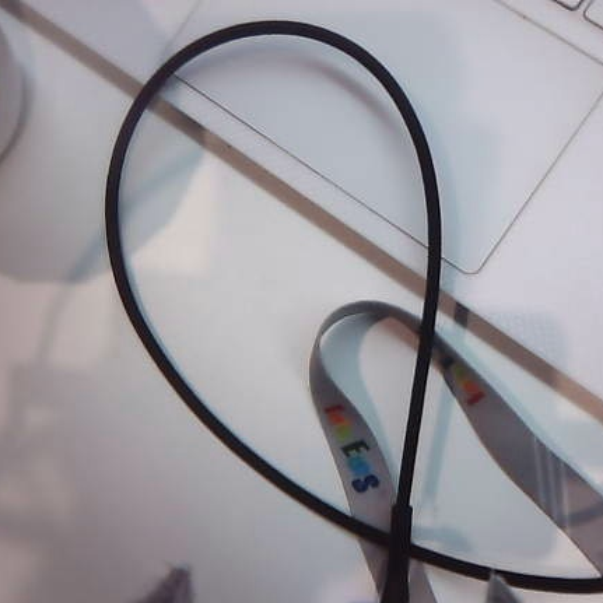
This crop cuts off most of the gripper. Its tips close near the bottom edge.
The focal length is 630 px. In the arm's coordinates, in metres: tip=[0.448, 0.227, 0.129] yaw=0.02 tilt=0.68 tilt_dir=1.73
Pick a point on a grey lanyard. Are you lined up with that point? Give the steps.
Grey lanyard: at (347, 447)
Where the gripper would land if lowered straight down: (399, 505)
Error right in the picture ≈ -0.016 m
Error up in the picture ≈ 0.015 m
Picture right, in the arm's axes = (cos(yaw), sin(yaw)) = (cos(0.02), sin(0.02)) = (1.000, 0.020)
Picture up, in the arm's axes = (-sin(yaw), cos(yaw)) = (-0.020, 1.000)
Move = error right · picture right + error up · picture up = -0.016 · (1.000, 0.020) + 0.015 · (-0.020, 1.000) = (-0.016, 0.015) m
New position = tip + move = (0.448, 0.227) + (-0.016, 0.015) = (0.432, 0.242) m
Distance to move = √((-0.016)² + 0.015²) = 0.022 m
Lined up (within 0.02 m)? 0.022 ≥ 0.02, so no
